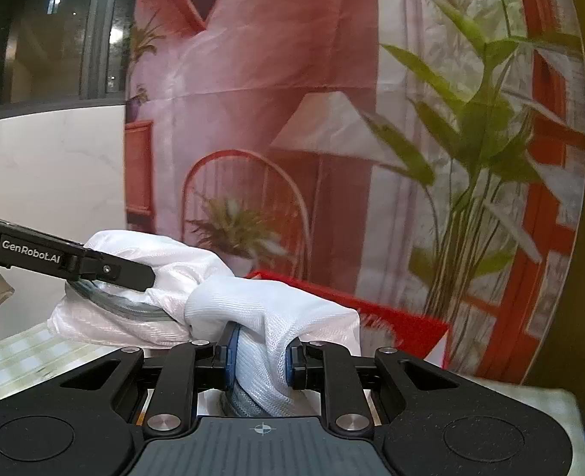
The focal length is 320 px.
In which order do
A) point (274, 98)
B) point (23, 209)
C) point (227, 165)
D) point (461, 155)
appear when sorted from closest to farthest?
point (461, 155) < point (274, 98) < point (227, 165) < point (23, 209)

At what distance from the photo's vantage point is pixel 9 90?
0.826 m

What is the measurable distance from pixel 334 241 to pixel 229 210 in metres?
0.292

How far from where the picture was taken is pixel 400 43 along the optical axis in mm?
483

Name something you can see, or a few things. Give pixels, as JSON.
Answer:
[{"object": "dark zipper", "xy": [120, 305]}]

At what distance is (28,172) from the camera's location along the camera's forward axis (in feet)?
2.925

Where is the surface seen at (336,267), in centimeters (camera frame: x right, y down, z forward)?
(9.2, 6.1, 66.0)

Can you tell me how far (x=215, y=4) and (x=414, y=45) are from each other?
54.0 cm

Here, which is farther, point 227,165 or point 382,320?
point 227,165

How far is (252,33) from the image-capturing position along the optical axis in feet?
2.102

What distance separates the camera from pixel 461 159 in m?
0.482

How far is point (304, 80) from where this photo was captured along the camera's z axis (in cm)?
60.6

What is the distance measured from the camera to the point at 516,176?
431mm

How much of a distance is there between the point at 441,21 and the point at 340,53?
0.214 meters

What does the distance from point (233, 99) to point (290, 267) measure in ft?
1.392

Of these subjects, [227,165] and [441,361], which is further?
[227,165]

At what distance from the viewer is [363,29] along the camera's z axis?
0.510 metres

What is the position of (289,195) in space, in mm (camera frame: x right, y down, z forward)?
(-6, -92, 689)
